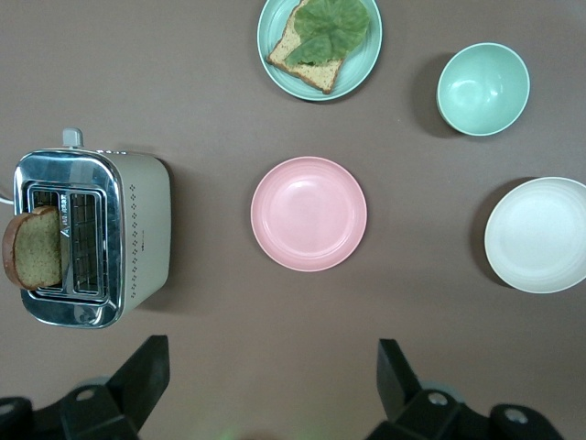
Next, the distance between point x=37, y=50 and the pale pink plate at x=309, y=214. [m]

0.556 m

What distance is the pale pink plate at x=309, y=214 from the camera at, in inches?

24.7 in

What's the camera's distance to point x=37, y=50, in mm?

620 mm

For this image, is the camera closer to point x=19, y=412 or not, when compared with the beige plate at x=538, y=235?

Yes

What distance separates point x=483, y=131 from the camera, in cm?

56.7 cm

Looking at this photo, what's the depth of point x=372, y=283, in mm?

643 mm

